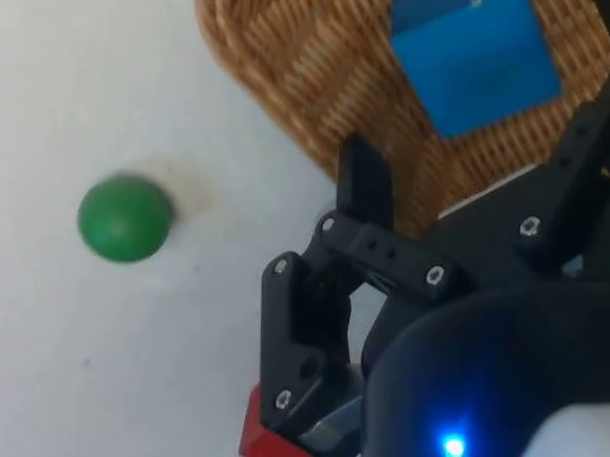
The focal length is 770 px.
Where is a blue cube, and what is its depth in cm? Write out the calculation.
Location: (473, 37)
Endpoints: (402, 68), (536, 14)
Span in pixels = √((536 - 402)² + (68 - 14)²) = 144 px
True span ≈ 5.1 cm
Depth = focal length × true span / span in pixels = 770 × 5.1 / 144 = 27.3 cm
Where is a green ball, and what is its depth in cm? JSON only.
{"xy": [127, 218], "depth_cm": 37.3}
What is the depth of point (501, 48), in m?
0.28
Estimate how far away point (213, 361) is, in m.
0.48
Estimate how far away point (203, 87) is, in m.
0.37
